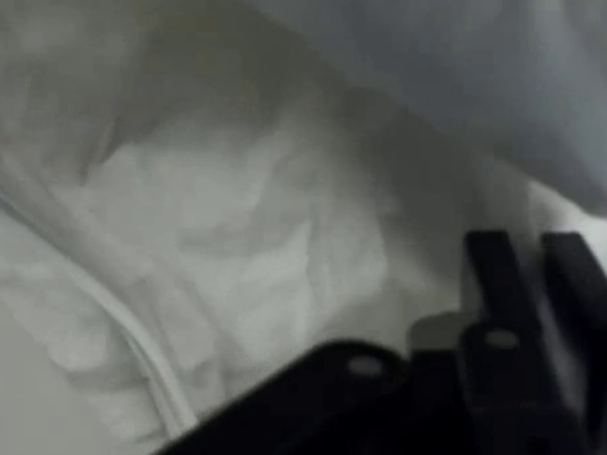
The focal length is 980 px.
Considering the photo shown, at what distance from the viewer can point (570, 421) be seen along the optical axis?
0.336ft

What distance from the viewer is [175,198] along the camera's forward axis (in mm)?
187

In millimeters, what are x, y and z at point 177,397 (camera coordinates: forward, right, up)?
(213, -27, -36)

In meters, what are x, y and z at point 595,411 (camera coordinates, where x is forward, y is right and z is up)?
(0.133, 0.040, -0.025)

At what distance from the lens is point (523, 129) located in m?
0.16

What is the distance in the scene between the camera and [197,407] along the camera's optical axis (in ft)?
0.71

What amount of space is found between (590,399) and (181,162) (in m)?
0.09

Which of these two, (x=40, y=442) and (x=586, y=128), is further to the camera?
(x=40, y=442)

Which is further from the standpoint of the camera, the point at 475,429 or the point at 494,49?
the point at 494,49

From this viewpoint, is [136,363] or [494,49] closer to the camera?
[494,49]

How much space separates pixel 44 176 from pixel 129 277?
0.03 meters

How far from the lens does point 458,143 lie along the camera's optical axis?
0.17 m

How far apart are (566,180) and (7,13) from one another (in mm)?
104

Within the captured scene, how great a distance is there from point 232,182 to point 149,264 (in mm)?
28

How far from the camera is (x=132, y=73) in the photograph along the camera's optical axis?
0.18 m

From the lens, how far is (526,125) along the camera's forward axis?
0.16 metres

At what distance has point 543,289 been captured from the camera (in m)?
0.16
